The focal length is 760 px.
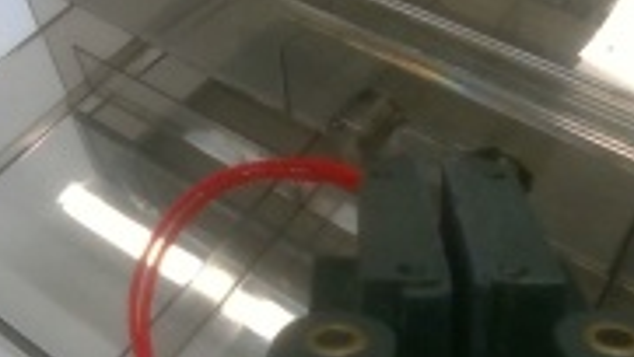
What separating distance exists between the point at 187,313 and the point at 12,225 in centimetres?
6.6

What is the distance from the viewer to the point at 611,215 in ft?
0.399

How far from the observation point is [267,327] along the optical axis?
21.1cm

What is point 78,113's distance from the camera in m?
0.216

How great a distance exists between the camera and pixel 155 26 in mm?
169

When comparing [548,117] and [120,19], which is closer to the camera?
[548,117]

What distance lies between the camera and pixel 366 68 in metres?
0.133

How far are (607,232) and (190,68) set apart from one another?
0.320 feet

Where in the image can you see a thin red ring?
(152, 264)

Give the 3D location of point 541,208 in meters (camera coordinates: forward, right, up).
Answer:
(0.131, 0.039, -0.005)

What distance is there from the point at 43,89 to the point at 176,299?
68 millimetres

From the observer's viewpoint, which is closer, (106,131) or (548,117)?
(548,117)

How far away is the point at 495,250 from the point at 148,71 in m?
0.132

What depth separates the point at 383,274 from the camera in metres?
0.076

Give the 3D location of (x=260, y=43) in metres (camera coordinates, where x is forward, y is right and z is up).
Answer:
(0.148, -0.011, 0.026)

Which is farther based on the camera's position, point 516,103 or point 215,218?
point 215,218

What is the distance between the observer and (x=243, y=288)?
22.0 centimetres

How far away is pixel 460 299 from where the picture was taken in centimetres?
7.9
